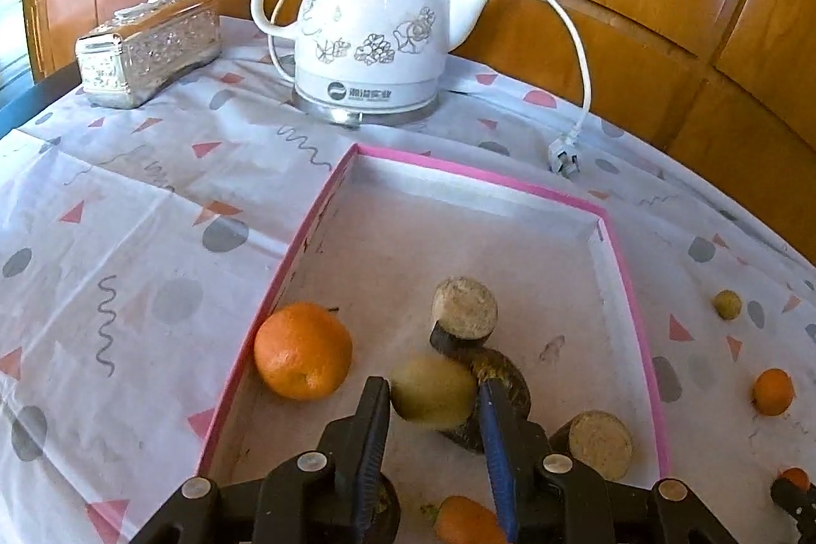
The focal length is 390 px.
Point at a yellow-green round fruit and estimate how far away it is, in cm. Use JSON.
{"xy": [433, 391], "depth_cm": 11.6}
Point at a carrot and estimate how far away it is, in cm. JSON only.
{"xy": [465, 525], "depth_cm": 12.2}
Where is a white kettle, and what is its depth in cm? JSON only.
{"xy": [377, 26], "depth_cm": 25.9}
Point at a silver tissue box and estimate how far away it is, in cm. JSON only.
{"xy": [149, 43], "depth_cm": 27.4}
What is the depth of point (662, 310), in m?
0.253
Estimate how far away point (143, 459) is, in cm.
12.2
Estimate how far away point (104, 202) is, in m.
0.209
